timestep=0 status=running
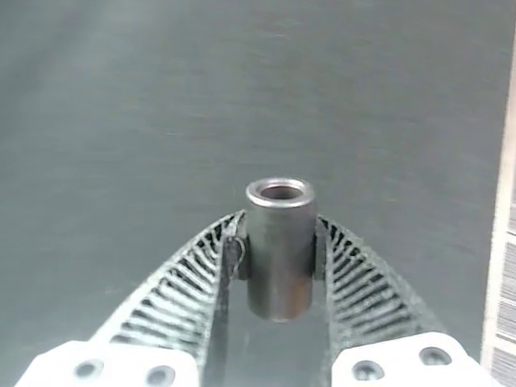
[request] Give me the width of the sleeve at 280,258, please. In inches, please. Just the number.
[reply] 0.8
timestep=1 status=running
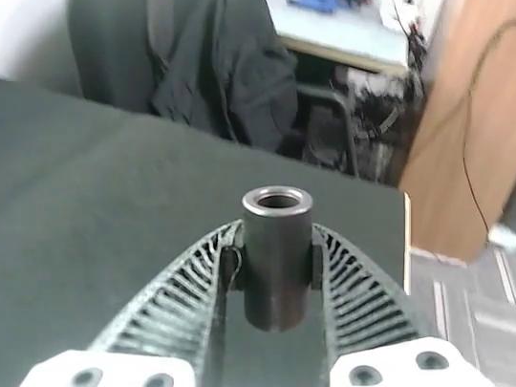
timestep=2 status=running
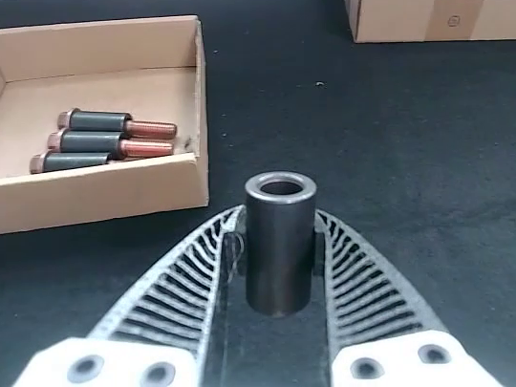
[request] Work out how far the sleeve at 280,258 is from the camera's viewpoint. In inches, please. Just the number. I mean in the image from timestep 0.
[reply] 4.7
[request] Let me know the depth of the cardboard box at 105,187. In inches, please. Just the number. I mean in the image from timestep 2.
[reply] 9.3
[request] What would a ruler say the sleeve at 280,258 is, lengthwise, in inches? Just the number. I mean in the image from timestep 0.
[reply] 1.6
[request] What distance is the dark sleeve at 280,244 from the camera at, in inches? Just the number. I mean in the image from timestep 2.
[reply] 4.7
